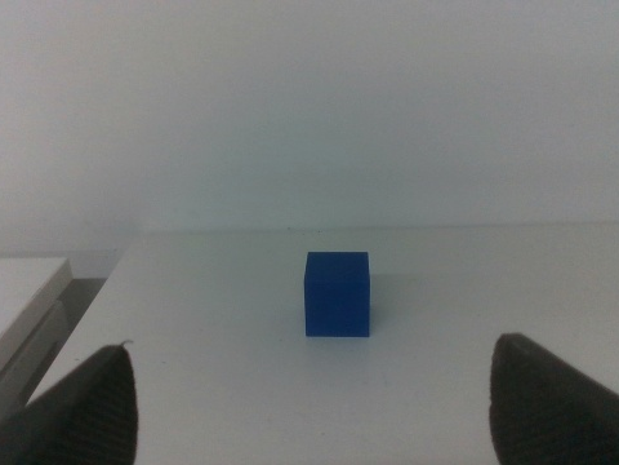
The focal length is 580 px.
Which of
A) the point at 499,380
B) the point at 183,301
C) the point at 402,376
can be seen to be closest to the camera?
the point at 499,380

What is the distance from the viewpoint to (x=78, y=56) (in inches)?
22.01

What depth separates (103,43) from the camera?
1.817 ft

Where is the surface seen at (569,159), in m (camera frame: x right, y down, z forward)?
(0.262, -0.074, 0.600)

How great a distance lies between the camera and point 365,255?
18.54 inches

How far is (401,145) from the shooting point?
59.4cm

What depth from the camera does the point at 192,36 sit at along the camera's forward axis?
55.1 centimetres

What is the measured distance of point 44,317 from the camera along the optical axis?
1.743 feet

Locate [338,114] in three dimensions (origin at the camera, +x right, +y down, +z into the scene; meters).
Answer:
(0.029, -0.117, 0.581)

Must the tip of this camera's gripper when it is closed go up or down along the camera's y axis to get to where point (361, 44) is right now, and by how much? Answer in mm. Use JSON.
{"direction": "up", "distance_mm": 208}

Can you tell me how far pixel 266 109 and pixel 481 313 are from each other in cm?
28.0

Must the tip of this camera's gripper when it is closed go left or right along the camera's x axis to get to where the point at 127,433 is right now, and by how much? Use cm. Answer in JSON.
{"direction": "left", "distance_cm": 3.6}

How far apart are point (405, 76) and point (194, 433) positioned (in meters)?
0.38

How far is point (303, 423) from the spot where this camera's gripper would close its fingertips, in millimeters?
267

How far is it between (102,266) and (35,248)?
2.99 inches

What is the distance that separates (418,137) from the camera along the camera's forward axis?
59.1 cm

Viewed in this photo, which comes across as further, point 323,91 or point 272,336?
point 323,91

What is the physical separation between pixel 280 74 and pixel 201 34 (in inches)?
3.24

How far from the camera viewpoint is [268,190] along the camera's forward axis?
2.024 feet

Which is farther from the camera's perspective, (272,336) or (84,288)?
(84,288)

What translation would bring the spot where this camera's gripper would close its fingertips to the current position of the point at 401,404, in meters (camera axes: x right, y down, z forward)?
(0.059, 0.081, 0.265)

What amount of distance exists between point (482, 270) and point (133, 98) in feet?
1.23

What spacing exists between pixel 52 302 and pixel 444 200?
1.323 feet

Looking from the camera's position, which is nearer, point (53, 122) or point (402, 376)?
point (402, 376)

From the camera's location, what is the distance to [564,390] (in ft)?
0.30

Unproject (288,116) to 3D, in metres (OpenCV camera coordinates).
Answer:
(-0.021, -0.115, 0.583)

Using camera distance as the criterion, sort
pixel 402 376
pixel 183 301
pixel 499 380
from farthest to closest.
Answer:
pixel 183 301, pixel 402 376, pixel 499 380
